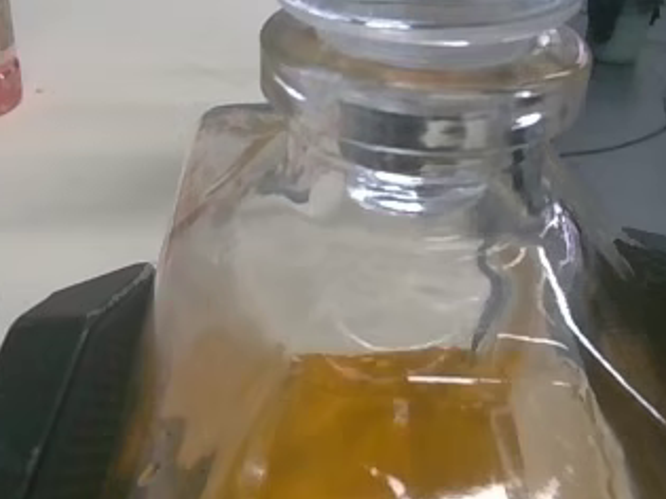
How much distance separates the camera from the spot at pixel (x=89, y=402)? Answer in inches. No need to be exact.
Somewhere near 3 inches.
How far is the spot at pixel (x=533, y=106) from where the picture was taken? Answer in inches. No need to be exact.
Roughly 3 inches.
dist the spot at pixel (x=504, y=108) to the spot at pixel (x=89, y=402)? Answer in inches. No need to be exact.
Approximately 2 inches.
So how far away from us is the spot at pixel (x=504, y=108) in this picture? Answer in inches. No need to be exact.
The depth is 3 inches.
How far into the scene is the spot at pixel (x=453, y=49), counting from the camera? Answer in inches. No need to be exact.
About 3 inches from the camera.
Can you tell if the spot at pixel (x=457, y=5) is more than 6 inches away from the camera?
No.
